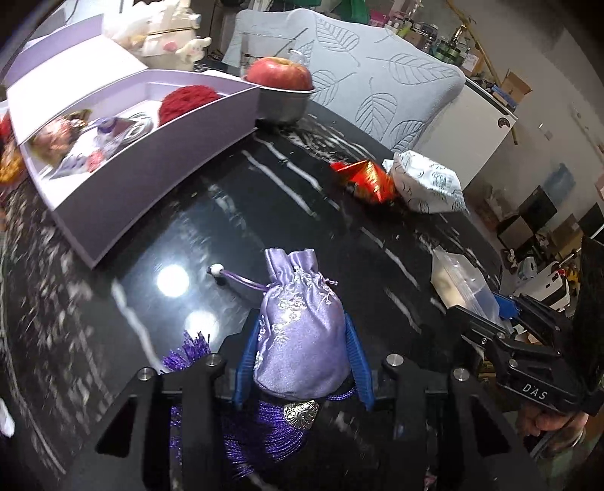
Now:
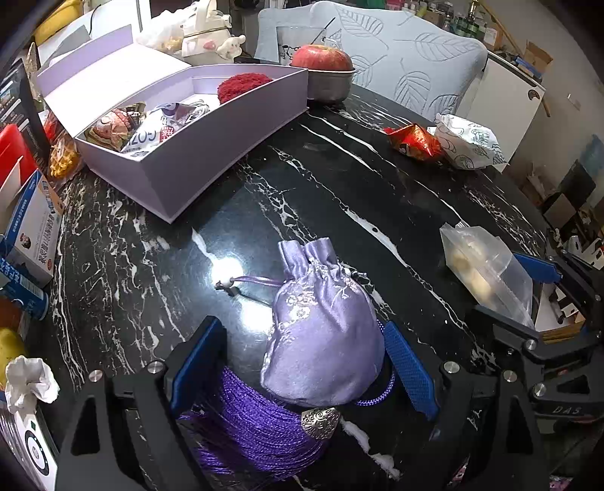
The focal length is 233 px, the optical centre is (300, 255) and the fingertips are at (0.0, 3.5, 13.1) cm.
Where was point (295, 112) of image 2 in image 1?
[239, 135]
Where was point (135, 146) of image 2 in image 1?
[65, 171]
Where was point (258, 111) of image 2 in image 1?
[197, 134]
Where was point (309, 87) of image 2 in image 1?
[259, 106]
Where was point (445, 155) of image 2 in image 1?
[398, 196]
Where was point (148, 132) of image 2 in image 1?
[79, 155]
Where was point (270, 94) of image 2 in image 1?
[212, 115]
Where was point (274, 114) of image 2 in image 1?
[214, 138]
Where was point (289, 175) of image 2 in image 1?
[216, 217]
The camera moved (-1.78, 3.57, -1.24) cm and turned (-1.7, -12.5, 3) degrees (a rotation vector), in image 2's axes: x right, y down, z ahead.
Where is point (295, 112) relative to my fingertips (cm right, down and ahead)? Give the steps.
Match in image 1: (239, 135)
Lens distortion: too large to triangulate
Estimated depth ≈ 23.5 cm
Right of the camera ≈ -0.6 cm
Down from the camera ≈ -16.7 cm
From the fingertips = (right, down, depth) - fingertips = (-0.6, -16.7, 23.5) - (0.0, 3.5, 13.1) = (-0.6, -20.2, 10.4) cm
Between the fingers? no
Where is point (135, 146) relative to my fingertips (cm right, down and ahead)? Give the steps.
Match in image 1: (65, 171)
Lens distortion: too large to triangulate
Estimated depth ≈ 14.9 cm
Right of the camera ≈ -14.6 cm
Down from the camera ≈ -9.6 cm
From the fingertips = (right, down, depth) - fingertips = (-14.6, -9.6, 14.9) - (0.0, 3.5, 13.1) = (-14.6, -13.1, 1.8) cm
Between the fingers? no
